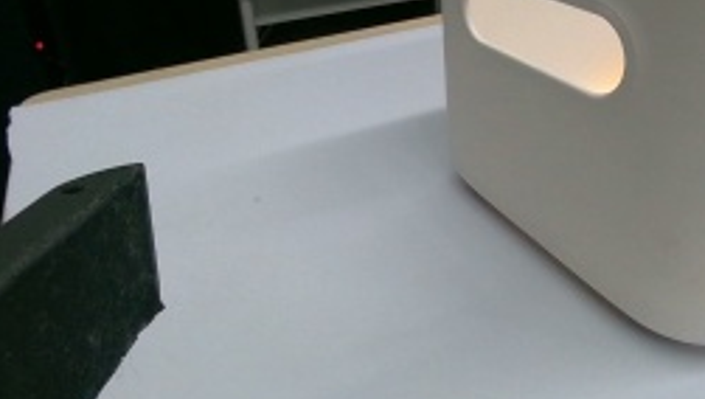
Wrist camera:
<question>camera to the spot at (380, 206) distance pls
Round it.</question>
<answer>31 centimetres</answer>
<question>Check whether the distance from the camera to the spot at (153, 119) exceeds 90 centimetres.</question>
<answer>No</answer>
<question>Can you tell how far the spot at (546, 257) is from the camera? Round it.</question>
<answer>26 centimetres</answer>
<question>At what distance from the camera does the spot at (481, 310) appear? Round it.</question>
<answer>24 centimetres</answer>
<question>Give me the range from the camera to the spot at (403, 240). Round it.</question>
<answer>28 centimetres</answer>
